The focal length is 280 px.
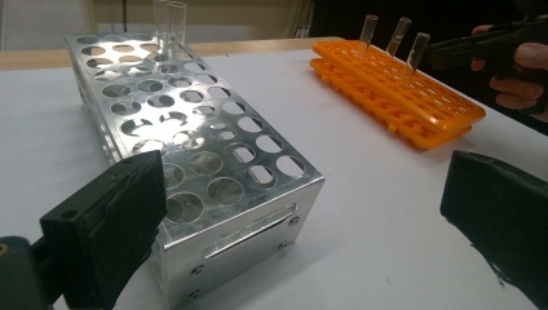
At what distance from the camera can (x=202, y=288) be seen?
6.68 inches

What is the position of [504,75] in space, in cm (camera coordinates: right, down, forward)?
(28.2, -9.7, 34.0)

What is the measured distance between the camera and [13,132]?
250 mm

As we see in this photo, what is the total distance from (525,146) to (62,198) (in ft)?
1.940

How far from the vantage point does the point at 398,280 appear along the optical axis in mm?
215

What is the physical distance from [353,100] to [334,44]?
0.367 ft

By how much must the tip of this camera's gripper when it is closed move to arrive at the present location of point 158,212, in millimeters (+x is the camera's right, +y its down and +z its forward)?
(-44, 15, -28)

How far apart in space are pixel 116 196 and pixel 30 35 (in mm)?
2447

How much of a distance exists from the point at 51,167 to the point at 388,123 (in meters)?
0.374

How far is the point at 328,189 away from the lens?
275 mm

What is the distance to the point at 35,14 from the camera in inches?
80.75

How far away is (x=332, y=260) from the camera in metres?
0.217

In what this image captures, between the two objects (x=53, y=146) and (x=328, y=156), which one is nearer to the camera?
(x=53, y=146)

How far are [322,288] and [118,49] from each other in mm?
260

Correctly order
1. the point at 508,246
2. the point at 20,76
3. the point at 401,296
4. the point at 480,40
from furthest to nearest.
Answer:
1. the point at 480,40
2. the point at 20,76
3. the point at 401,296
4. the point at 508,246

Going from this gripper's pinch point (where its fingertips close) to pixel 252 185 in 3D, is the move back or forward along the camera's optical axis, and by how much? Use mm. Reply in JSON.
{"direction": "forward", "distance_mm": 47}

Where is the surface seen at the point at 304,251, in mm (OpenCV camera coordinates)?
(24, 75, 218)

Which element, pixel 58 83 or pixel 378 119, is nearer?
pixel 58 83

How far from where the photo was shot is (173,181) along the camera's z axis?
0.149m

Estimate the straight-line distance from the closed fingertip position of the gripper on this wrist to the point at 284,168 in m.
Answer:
0.064

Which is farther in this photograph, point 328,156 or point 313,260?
point 328,156

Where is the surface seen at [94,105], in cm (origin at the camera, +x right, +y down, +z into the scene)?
(-12.7, -3.5, 19.7)

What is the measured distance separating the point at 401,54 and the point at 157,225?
1.398 meters

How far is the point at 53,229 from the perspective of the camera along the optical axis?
0.176 ft

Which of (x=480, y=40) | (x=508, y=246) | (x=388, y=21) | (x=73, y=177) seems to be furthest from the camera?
(x=388, y=21)

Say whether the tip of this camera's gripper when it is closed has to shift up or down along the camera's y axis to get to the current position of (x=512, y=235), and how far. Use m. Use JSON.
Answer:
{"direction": "down", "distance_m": 0.018}

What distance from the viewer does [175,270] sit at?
0.139 metres
